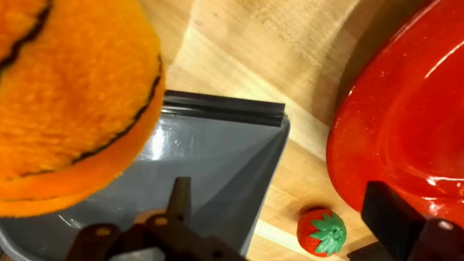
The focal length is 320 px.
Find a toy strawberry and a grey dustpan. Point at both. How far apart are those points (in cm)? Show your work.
Toy strawberry: pixel (322, 235), depth ≈ 28.0 cm
Grey dustpan: pixel (220, 150), depth ≈ 24.3 cm
Difference in the image plane ≈ 11.7 cm
Depth difference = 28.0 − 24.3 = 3.7 cm
Straight-line distance = √(difference in the image plane² + depth difference²) = √(11.7² + 3.7²) = 12.3 cm
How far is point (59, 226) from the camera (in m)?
0.318
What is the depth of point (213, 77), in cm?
20.1
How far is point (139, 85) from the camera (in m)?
0.127
